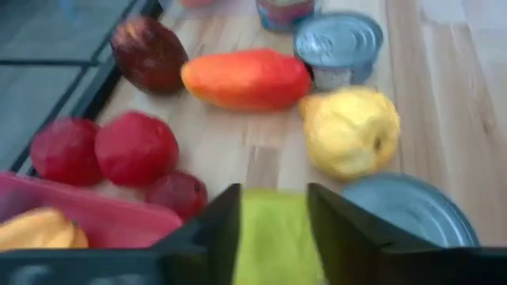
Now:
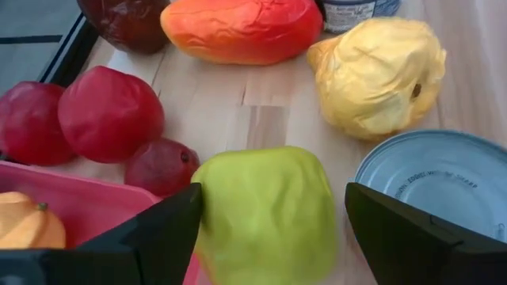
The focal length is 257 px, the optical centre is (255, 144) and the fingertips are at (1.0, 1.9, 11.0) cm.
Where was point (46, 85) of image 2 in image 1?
[81, 120]
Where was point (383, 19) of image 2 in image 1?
[354, 89]
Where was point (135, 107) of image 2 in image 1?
[158, 145]
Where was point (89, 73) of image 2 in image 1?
[123, 115]
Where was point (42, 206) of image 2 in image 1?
[74, 223]
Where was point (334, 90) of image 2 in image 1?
[317, 141]
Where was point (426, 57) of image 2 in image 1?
[383, 122]
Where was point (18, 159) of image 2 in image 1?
[52, 181]
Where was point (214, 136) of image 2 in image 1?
[219, 169]
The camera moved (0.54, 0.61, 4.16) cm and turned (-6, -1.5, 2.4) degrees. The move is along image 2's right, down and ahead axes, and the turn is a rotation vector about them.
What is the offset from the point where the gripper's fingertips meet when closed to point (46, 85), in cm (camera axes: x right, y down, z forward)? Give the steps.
In image 1: (81, 120)
Lens distortion: small
Without the rotation = (81, 120) rotated by (6, 1.5, -2.4) degrees = (87, 100)
Shift in x = 87 − 46 = 41 px
Pixels from centre = 87 − 255 = -168 px
Depth = (focal length × move right − pixels from centre × move ahead) / shift = (257 × 0.54 − (-168) × 4.16) / 41 = (138.78 − (-698.88)) / 41 = 837.66 / 41 = 20.4 cm
Right of the camera ≈ -16.8 cm
Down from the camera ≈ -4.8 cm
From the fingertips = (right, down, depth) − fingertips = (-16.8, -4.8, 20.4) − (1.0, 1.9, 11.0) = (-17.8, -6.7, 9.4) cm
Between the fingers? no
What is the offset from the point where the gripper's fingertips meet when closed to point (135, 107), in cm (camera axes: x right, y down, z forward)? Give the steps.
In image 1: (158, 145)
Lens distortion: small
Without the rotation = (158, 145) rotated by (6, 1.5, -2.4) degrees = (165, 122)
Shift in x = 165 − 135 = 30 px
Pixels from centre = 165 − 255 = -90 px
Depth = (focal length × move right − pixels from centre × move ahead) / shift = (257 × 0.54 − (-90) × 4.16) / 30 = (138.78 − (-374.4)) / 30 = 513.18 / 30 = 17.1 cm
Right of the camera = (x − centre x) × depth / focal length = (135 − 255) × 17.1 / 257 = -8.0 cm
Down from the camera = (y − centre y) × depth / focal length = (107 − 144) × 17.1 / 257 = -2.5 cm
From the fingertips = (right, down, depth) − fingertips = (-8.0, -2.5, 17.1) − (1.0, 1.9, 11.0) = (-9.0, -4.4, 6.1) cm
Between the fingers? no
